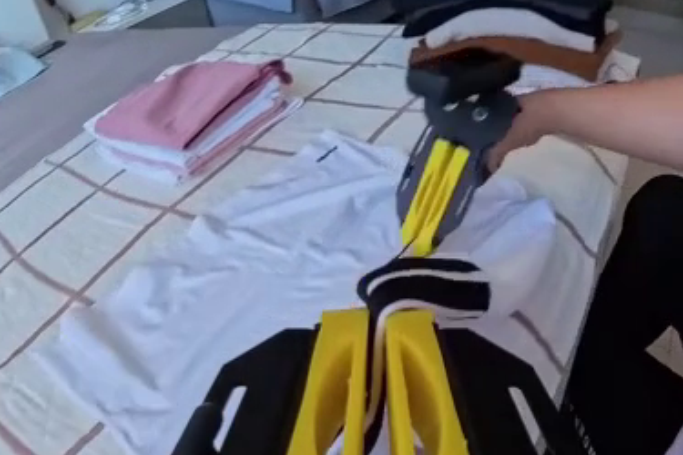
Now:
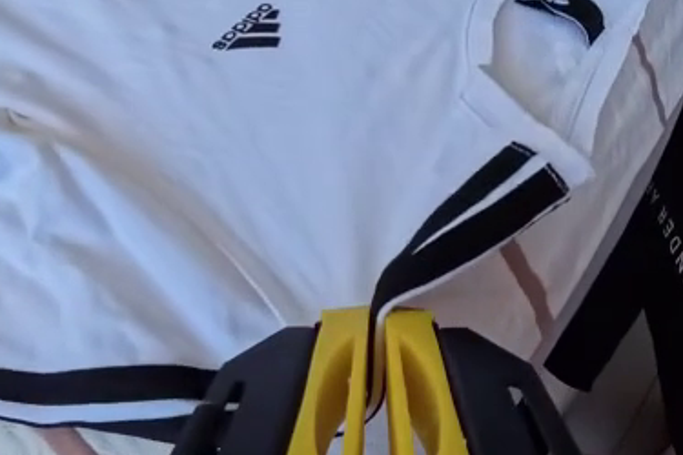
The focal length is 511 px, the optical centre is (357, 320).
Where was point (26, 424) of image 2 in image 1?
out of view
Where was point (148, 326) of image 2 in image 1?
out of view
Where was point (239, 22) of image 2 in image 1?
hidden
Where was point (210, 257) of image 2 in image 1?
out of view
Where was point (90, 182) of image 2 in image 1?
out of view
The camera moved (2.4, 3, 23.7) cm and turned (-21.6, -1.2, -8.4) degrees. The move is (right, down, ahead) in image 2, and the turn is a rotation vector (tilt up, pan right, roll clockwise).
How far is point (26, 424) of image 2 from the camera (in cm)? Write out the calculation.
In image 1: out of view, so can't triangulate
Depth by eye: about 20.1 cm
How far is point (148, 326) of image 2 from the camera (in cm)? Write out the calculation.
In image 1: out of view, so can't triangulate
Depth by eye: about 21.7 cm
